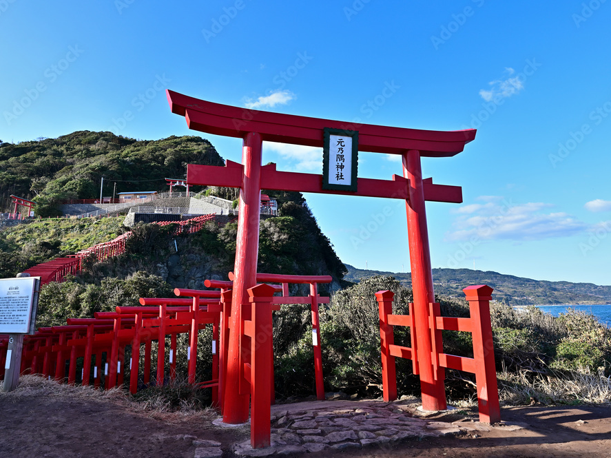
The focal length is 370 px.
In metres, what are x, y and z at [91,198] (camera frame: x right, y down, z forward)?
(-21.32, -3.03, 37.62)

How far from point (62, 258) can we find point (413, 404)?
19.5 m

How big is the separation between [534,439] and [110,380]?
7167 millimetres

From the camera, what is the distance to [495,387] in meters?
4.63

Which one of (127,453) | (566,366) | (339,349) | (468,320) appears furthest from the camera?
(339,349)

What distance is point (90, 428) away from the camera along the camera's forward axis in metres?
4.23

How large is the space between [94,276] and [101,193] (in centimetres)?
2365

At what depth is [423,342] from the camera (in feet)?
18.6

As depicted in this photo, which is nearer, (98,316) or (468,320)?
(468,320)

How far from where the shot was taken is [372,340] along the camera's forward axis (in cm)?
797

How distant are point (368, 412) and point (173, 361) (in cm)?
457

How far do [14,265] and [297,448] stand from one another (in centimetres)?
2012

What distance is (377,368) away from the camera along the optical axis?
7588mm

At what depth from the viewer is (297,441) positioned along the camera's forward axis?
418 cm

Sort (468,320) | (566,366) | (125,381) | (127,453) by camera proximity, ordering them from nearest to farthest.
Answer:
(127,453) < (468,320) < (566,366) < (125,381)

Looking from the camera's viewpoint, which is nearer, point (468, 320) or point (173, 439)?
point (173, 439)

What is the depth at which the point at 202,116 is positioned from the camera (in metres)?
5.56

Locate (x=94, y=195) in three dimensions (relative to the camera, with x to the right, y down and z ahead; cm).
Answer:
(-2197, -351, 3913)

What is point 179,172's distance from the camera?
49626 millimetres

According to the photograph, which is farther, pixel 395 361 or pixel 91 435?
pixel 395 361

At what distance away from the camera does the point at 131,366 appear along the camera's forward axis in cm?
735

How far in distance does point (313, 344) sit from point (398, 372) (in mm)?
2001

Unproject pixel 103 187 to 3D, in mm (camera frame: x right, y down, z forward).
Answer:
(-22790, -4677, 42518)
